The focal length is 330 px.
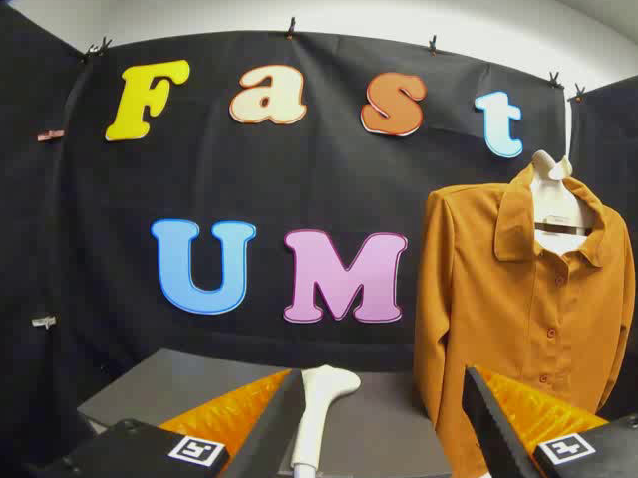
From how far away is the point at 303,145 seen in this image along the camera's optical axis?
95.7 cm

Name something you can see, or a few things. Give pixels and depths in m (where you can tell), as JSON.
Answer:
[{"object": "white hanger", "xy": [554, 169]}, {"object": "orange button-up shirt", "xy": [524, 314], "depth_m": 0.412}, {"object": "grey cabinet", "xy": [380, 448], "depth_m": 0.356}]

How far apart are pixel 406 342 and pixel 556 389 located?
604mm

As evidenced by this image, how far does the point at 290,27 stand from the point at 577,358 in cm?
134.6

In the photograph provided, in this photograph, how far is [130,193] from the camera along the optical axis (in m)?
0.915

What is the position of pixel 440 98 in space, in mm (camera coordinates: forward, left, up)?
(970, -393, 562)

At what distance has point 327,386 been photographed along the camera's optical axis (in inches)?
19.96

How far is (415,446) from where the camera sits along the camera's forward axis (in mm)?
351

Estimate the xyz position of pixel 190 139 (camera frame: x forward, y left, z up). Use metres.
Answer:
(0.923, 0.412, 0.343)

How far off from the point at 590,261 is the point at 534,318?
145 millimetres

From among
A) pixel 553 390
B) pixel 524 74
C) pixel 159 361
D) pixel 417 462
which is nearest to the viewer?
pixel 417 462

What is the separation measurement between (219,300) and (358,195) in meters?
0.557

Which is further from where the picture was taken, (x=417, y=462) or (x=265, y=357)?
(x=265, y=357)

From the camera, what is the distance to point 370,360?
977mm

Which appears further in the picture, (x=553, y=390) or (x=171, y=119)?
(x=171, y=119)

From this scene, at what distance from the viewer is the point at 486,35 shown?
979 mm

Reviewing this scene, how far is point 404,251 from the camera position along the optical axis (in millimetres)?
983

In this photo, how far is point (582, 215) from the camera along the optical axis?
16.44 inches
